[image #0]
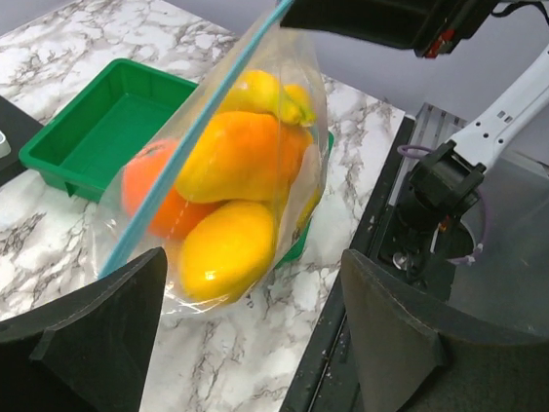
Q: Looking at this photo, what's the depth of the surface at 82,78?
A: 65.4 centimeters
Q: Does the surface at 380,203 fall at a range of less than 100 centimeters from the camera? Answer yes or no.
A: yes
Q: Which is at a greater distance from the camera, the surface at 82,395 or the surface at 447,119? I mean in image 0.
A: the surface at 447,119
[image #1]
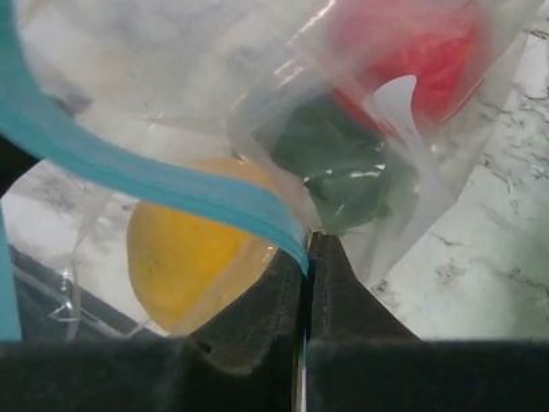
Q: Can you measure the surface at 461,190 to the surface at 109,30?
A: 22.8 centimeters
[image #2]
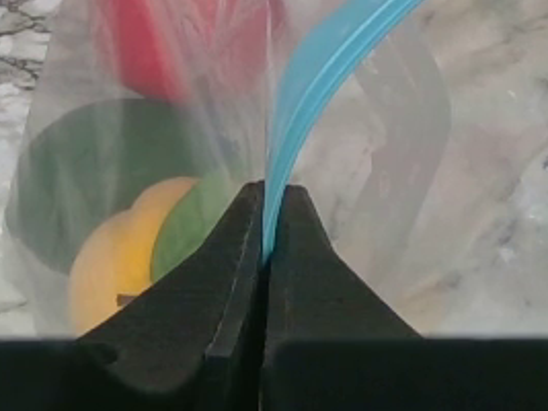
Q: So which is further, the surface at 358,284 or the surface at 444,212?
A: the surface at 444,212
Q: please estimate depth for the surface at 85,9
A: 36.0 centimeters
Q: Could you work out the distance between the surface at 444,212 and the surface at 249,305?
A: 27.5 centimeters
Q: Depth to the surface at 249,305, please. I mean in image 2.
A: 9.2 centimeters
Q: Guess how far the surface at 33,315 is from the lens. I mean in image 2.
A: 35.5 centimeters
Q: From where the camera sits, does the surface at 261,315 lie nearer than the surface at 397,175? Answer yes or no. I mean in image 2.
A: yes
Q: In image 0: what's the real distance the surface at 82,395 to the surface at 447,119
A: 84.2 centimeters
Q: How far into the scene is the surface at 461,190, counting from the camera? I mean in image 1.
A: 27.8 centimeters
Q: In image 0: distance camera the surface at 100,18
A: 76.5 centimeters
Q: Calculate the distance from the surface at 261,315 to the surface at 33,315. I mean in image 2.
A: 28.0 centimeters
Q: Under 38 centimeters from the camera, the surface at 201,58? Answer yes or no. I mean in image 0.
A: no
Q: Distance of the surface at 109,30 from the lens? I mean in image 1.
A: 32.7 centimeters
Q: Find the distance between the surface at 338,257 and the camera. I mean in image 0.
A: 54.7 centimeters
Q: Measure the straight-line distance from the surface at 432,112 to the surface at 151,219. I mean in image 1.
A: 14.8 centimeters
